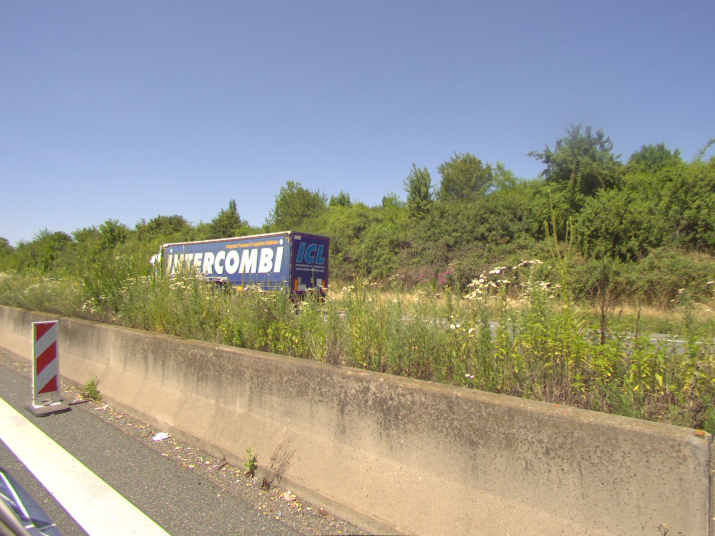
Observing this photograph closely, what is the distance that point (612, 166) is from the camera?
2464 cm

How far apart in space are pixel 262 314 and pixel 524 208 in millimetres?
25877

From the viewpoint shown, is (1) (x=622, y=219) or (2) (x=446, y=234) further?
(2) (x=446, y=234)

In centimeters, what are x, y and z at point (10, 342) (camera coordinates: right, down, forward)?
(-663, 139, 864)

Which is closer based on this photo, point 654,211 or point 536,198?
point 654,211

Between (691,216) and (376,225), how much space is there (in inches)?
780

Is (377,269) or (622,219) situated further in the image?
(377,269)

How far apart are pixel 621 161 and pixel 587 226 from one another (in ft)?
18.1

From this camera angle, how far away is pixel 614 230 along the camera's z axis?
22.5m

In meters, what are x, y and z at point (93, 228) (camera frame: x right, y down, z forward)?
(-46.66, -6.77, 79.46)

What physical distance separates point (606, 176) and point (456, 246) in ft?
30.6

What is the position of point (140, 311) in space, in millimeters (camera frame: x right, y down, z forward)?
(-3001, 591, 6204)

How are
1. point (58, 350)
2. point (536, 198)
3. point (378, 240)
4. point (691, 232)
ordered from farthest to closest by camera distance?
point (378, 240), point (536, 198), point (691, 232), point (58, 350)

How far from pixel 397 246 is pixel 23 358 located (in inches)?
1066

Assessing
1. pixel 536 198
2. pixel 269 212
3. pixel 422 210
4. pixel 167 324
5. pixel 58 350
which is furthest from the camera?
pixel 269 212

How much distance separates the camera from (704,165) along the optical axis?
2255 cm

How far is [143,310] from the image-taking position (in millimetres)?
5959

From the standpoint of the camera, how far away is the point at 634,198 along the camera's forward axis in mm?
23102

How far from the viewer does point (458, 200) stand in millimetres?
31931

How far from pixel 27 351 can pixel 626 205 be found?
83.6 feet

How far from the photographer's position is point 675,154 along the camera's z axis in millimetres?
30015

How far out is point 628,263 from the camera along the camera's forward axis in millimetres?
21073

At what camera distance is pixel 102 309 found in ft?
24.6
